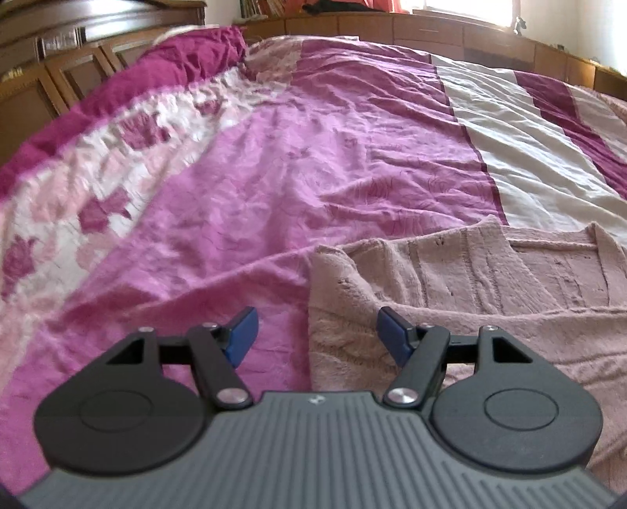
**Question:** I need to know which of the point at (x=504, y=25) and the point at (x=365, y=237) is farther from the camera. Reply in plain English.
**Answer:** From the camera's viewpoint, the farther of the point at (x=504, y=25) and the point at (x=365, y=237) is the point at (x=504, y=25).

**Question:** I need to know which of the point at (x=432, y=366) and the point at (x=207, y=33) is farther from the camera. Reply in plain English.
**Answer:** From the camera's viewpoint, the farther of the point at (x=432, y=366) and the point at (x=207, y=33) is the point at (x=207, y=33).

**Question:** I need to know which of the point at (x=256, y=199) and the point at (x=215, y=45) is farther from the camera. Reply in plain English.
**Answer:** From the camera's viewpoint, the farther of the point at (x=256, y=199) and the point at (x=215, y=45) is the point at (x=215, y=45).

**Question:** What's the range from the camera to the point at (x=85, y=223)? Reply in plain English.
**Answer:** The z-distance from the camera to the point at (x=85, y=223) is 27.9 centimetres.

